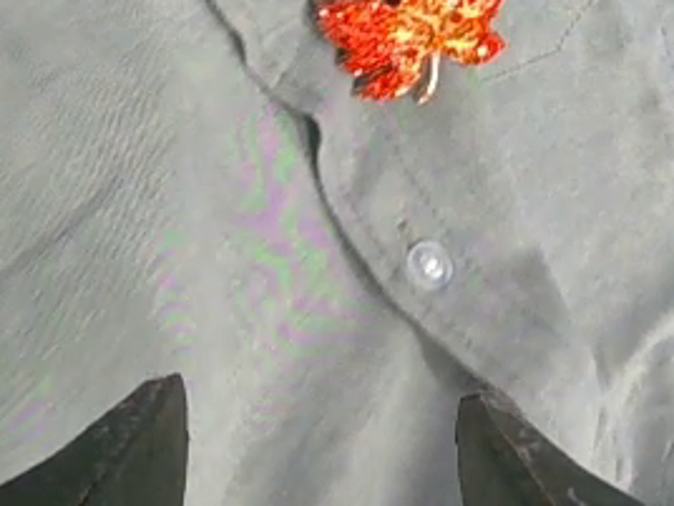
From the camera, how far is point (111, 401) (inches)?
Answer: 7.5 inches.
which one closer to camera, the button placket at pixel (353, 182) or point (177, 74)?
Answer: Point (177, 74).
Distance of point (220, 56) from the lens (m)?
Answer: 0.201 meters.
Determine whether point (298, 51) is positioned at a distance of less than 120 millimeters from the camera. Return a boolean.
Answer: False
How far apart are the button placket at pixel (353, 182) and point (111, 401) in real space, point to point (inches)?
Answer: 3.0 inches.
